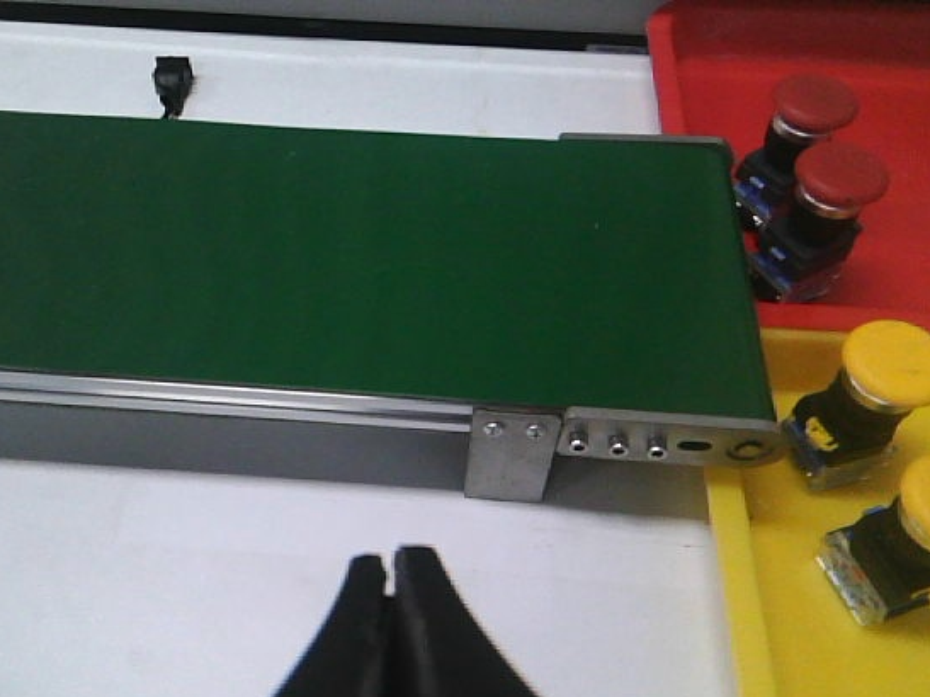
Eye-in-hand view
Edge to edge, the red button at (816,102) spans 36 mm.
The camera is separated from the yellow button at (888,352) by 309 mm.
